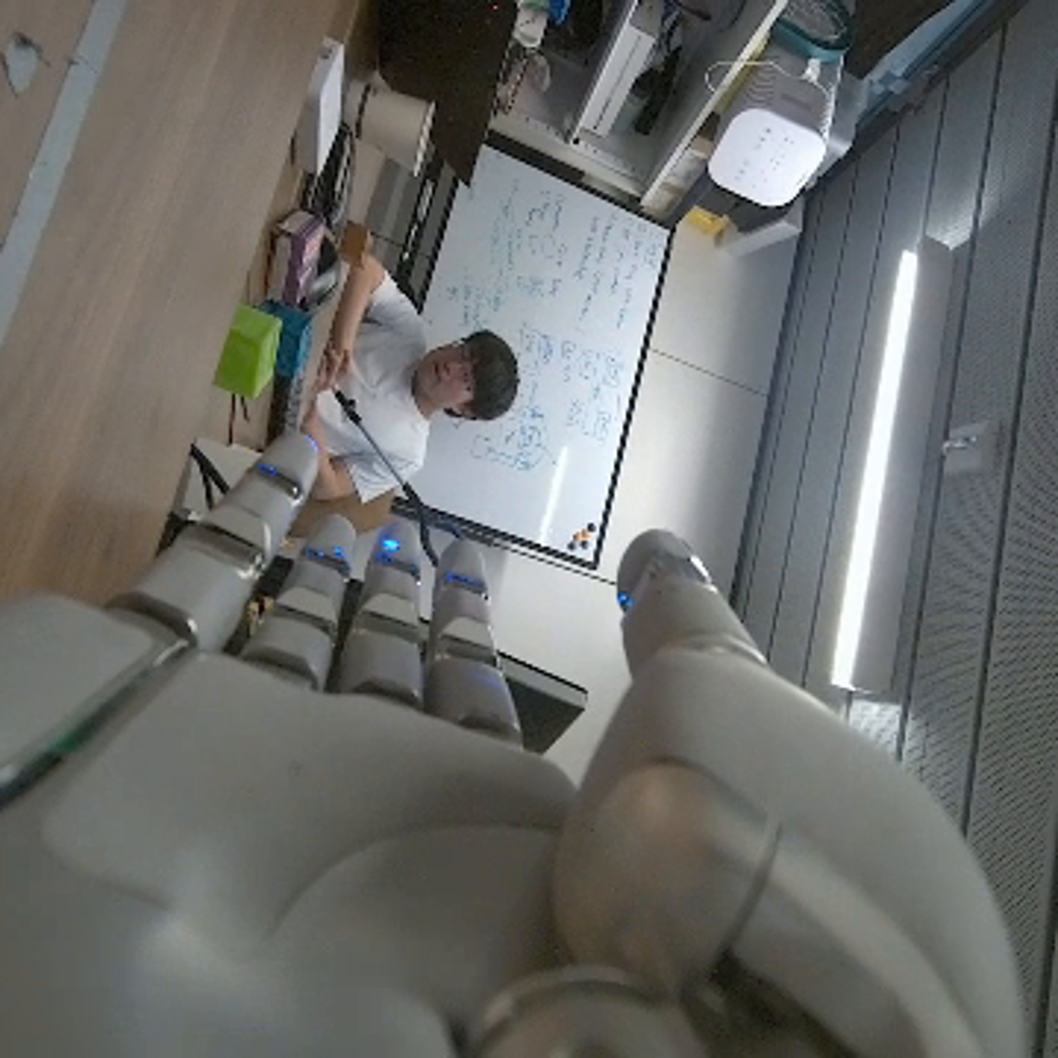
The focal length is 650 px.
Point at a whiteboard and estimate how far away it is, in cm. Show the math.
Pixel: (553, 260)
Opposite edges: (488, 531), (567, 184)
Apparent size = √((567 − 488)² + (531 − 184)²) = 356 px
True size ≈ 117.2 cm
Distance = focal length × true size ÷ apparent size = 650 × 117.2 ÷ 356 = 214.0 cm
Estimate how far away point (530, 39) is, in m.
2.106
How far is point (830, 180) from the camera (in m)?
2.720
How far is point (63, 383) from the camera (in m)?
0.295
